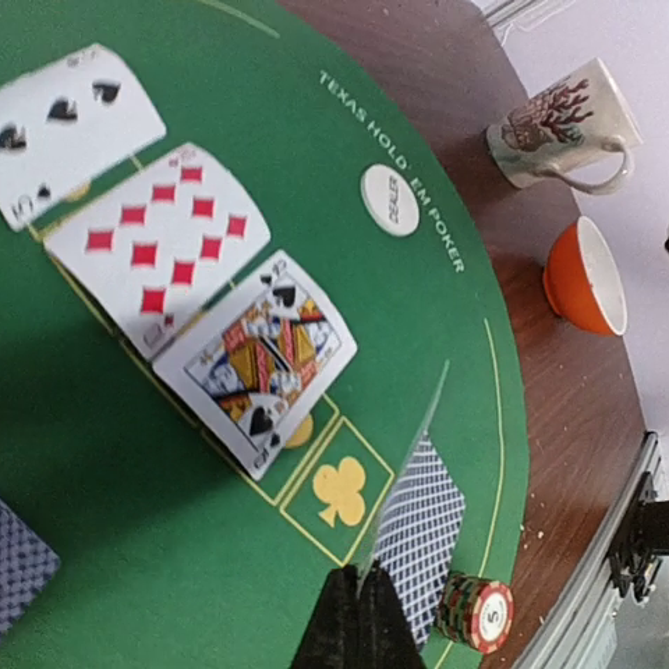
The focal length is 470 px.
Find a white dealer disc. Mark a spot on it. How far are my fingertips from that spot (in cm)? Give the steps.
Where the fingertips would meet: at (359, 588), depth ~ 9.3 cm
White dealer disc: at (389, 198), depth ~ 27.3 cm
Forward = object depth - fingertip depth = 27.3 - 9.3 = 18.0 cm
Right of the fingertips ~ 2.0 cm
Down from the fingertips ~ -14.3 cm
Distance = sqrt(forward**2 + right**2 + down**2) = sqrt(18.0**2 + 2.0**2 + (-14.3)**2) = 23.1 cm
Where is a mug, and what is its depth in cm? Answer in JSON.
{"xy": [579, 121], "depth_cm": 34.8}
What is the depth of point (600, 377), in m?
0.48
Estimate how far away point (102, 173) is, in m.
0.16
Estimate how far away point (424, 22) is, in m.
0.42
